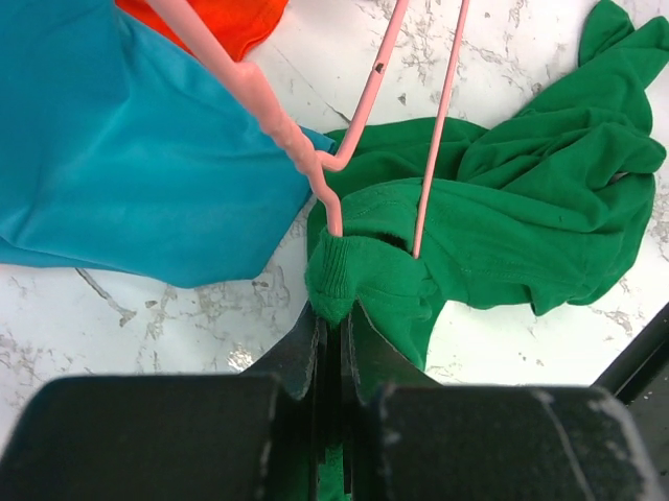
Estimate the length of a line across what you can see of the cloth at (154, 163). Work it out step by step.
Actual size ~ 19.0 cm
Edge pixels: (154, 32), (154, 277)
Size in the image = 277 - 32 = 245 px
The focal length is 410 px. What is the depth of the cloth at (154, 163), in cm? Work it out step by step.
Distance = focal length * actual size / size in the image = 410 * 19.0 / 245 = 31.8 cm
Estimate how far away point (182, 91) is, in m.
0.323
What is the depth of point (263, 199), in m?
0.334
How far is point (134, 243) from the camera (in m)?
0.308
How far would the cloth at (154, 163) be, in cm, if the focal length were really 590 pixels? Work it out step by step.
Distance = focal length * actual size / size in the image = 590 * 19.0 / 245 = 45.8 cm
